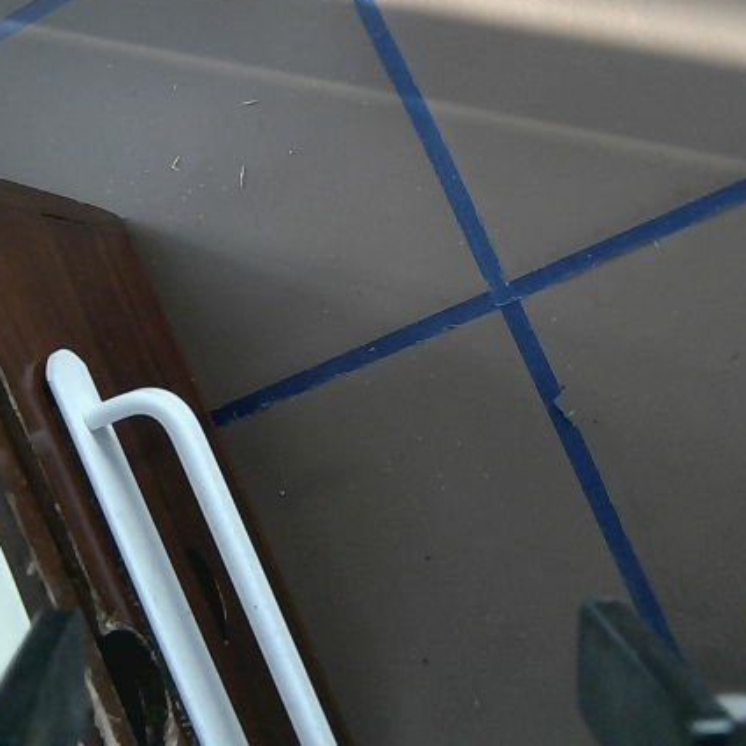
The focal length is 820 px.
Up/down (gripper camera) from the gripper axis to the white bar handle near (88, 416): up
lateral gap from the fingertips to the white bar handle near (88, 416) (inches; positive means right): -2.7
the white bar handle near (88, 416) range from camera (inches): 10.0
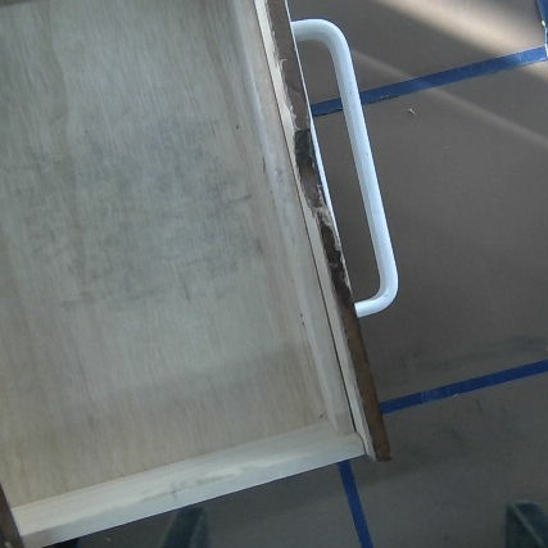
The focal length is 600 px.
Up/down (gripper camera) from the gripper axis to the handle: up
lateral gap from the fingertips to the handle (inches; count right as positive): -0.3
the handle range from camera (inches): 12.4
